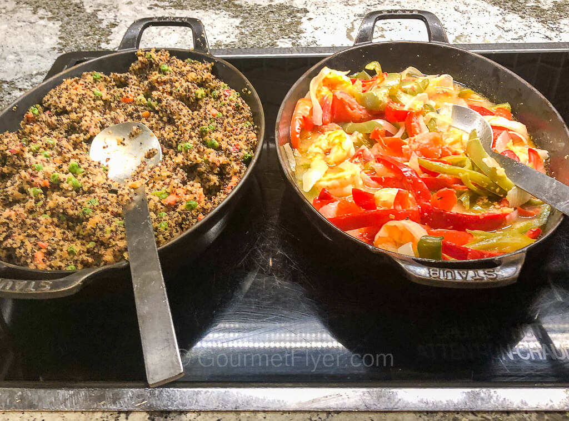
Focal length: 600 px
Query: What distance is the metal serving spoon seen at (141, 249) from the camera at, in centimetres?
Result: 61.9 cm
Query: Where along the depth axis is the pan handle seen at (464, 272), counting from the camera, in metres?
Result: 0.596 m
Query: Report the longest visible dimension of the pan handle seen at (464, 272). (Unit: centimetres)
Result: 11.3 cm
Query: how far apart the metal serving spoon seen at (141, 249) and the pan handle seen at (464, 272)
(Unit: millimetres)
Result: 325 mm
